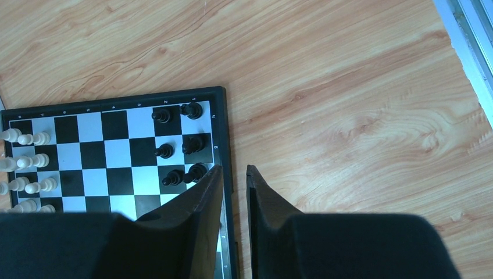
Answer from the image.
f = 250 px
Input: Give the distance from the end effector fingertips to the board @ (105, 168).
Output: 0.203 m.
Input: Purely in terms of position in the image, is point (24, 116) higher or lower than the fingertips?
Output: Higher.
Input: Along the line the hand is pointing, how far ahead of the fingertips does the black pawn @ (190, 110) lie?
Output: 0.094 m.
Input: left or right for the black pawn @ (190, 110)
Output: Left.
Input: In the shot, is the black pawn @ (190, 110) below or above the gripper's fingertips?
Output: Above.
